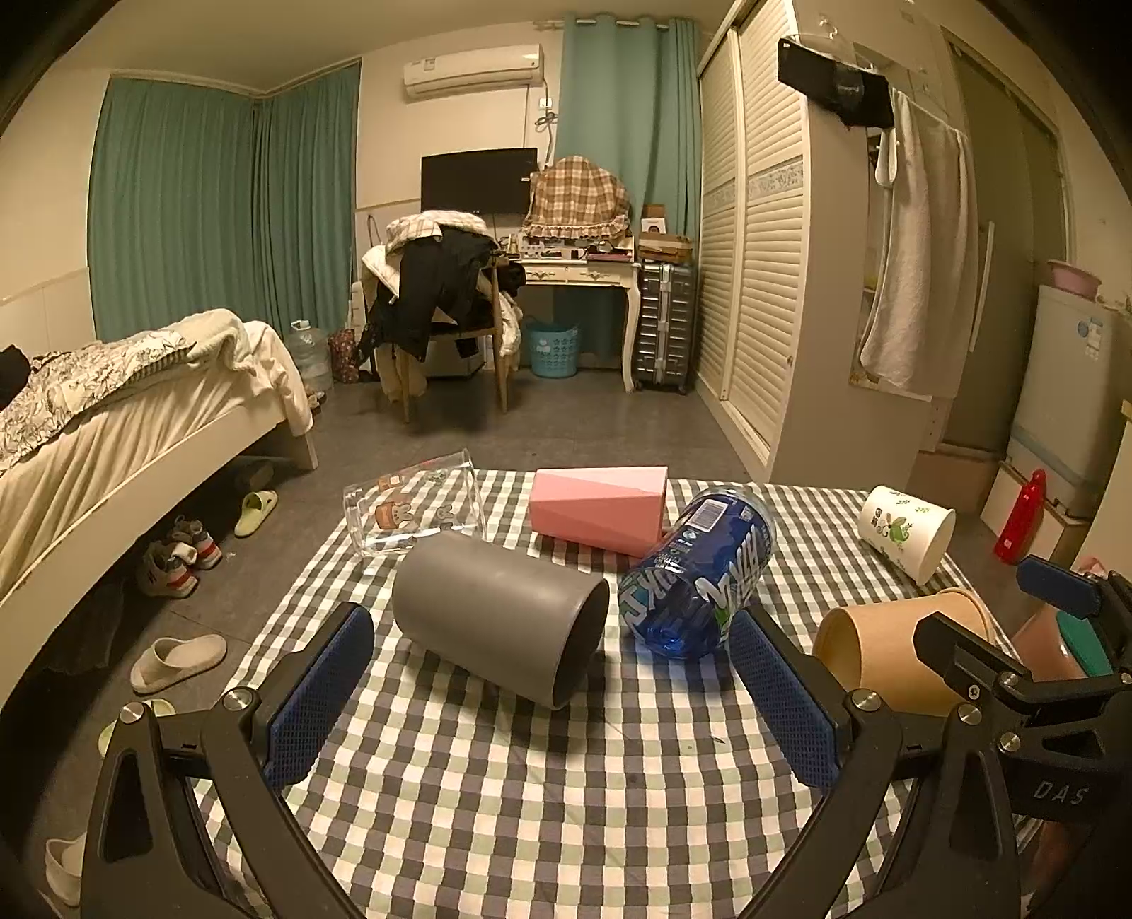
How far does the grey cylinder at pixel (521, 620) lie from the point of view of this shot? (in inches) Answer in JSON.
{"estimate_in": 7.3}
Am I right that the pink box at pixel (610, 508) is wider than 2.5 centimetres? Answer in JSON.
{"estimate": true}
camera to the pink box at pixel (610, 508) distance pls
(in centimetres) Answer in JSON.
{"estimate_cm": 29.8}
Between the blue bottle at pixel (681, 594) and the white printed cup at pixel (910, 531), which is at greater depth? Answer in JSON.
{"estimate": "white printed cup"}
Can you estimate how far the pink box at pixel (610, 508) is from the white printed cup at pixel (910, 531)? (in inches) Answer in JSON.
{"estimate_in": 10.0}
